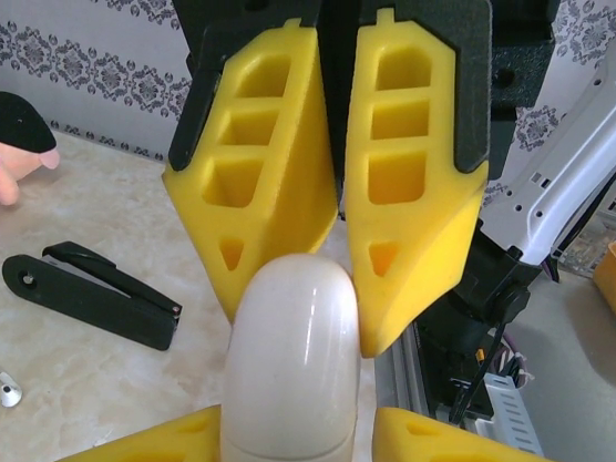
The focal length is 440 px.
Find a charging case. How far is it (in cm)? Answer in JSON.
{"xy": [290, 378], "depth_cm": 6.4}
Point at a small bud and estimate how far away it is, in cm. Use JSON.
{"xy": [7, 390], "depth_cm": 30.8}
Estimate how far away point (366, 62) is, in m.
0.09
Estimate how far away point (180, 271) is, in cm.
47.7
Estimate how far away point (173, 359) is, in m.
0.38
